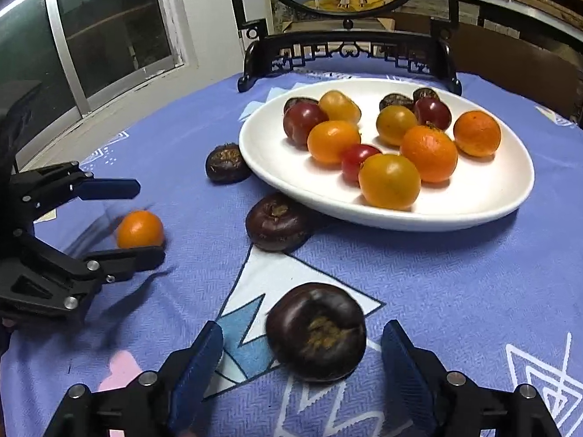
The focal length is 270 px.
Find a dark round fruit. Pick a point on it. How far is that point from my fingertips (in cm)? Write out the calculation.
Where the fingertips would meet: pixel (306, 328), depth ≈ 12.9 cm
Dark round fruit: pixel (315, 327), depth ≈ 10.5 cm
Forward = object depth − fingertip depth = 10.5 − 12.9 = -2.4 cm
Right of the fingertips ≈ 0.3 cm
Down from the fingertips ≈ -0.8 cm
Straight-line distance = √(forward² + right² + down²) = √((-2.4)² + 0.3² + (-0.8)²) = 2.5 cm
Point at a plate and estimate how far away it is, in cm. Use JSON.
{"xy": [481, 192], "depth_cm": 17.0}
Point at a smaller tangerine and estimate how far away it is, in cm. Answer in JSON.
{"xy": [139, 230], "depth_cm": 15.4}
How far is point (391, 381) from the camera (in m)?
0.110
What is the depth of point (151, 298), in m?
0.151
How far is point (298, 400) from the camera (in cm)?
10.9
